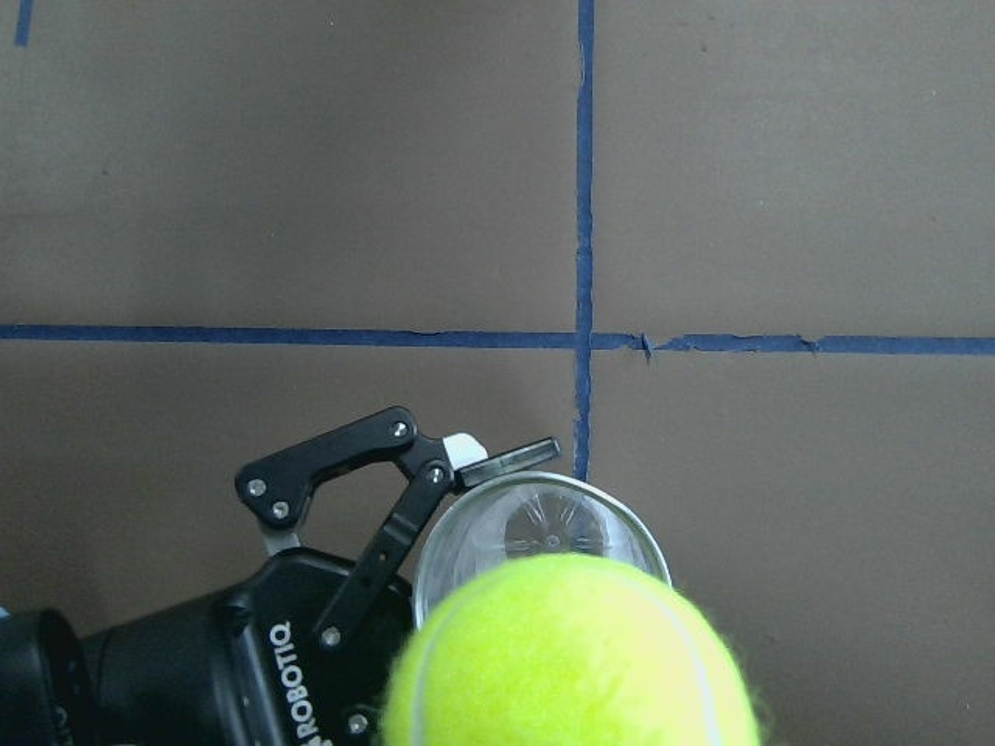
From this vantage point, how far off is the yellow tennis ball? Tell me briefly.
Close to 5.6 inches.

